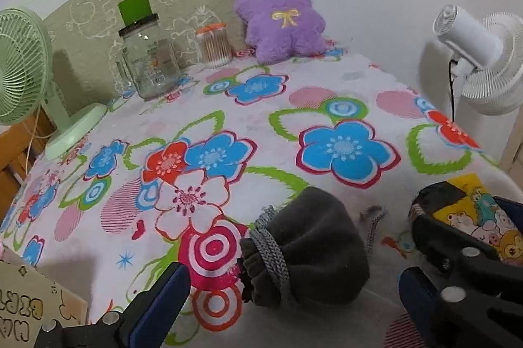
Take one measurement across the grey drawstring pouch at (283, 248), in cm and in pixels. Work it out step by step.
Physical span ~ 5.3 cm
Edge pixels: (241, 252), (363, 243)
Span in pixels = sqrt((363 - 241)**2 + (252 - 243)**2) = 122 px
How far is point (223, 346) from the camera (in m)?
0.110
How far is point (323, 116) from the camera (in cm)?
23.7
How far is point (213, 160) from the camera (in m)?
0.214
